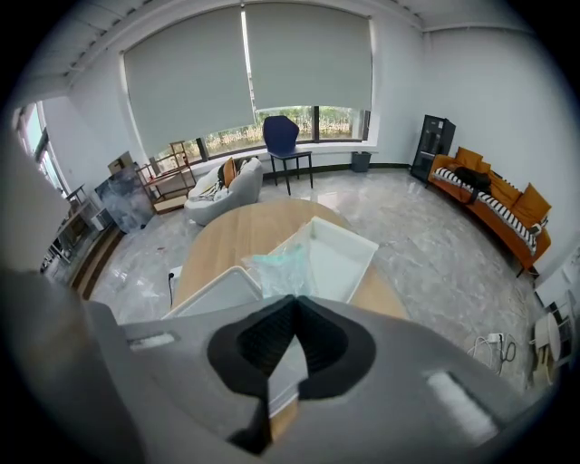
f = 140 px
The distance from the camera to the spot at x=351, y=176 exceeds that to the spot at x=300, y=190 by 0.25 metres.
Measured from the camera, the spot at x=205, y=277 is 0.31 metres away.
Relative to the camera, the spot at x=204, y=229 sits at a depth of 0.46 metres.
distance from the spot at x=300, y=190 to the spot at x=205, y=277 is roughly 1.48 metres
Out of the spot at x=381, y=133 and the spot at x=314, y=103, the one further from the camera is the spot at x=381, y=133.
In camera coordinates, the spot at x=409, y=165 has a depth of 2.13 metres.
